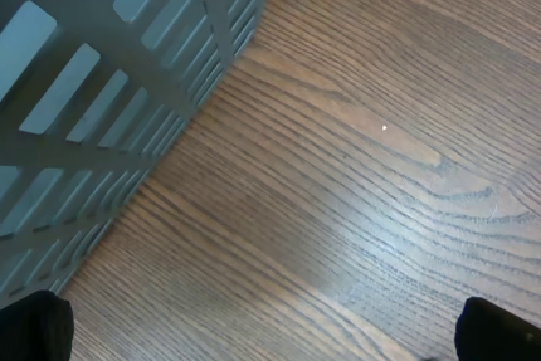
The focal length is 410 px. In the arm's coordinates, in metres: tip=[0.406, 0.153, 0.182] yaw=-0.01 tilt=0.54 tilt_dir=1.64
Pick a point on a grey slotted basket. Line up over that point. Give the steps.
Grey slotted basket: at (27, 171)
Spot straight below the gripper: (270, 243)
Offset right in the picture ≈ -0.073 m
Offset up in the picture ≈ 0.035 m
Picture right, in the arm's axes = (cos(yaw), sin(yaw)) = (cos(-0.01), sin(-0.01)) = (1.000, -0.010)
Picture up, in the arm's axes = (-sin(yaw), cos(yaw)) = (0.010, 1.000)
Move = offset right × picture right + offset up × picture up = -0.073 × (1.000, -0.010) + 0.035 × (0.010, 1.000) = (-0.073, 0.036) m
Goal = tip + move = (0.406, 0.153) + (-0.073, 0.036) = (0.333, 0.189) m
Distance to move = √((-0.073)² + 0.036²) = 0.081 m
Lined up before moving (within 0.02 m)? 0.081 ≥ 0.02, so no
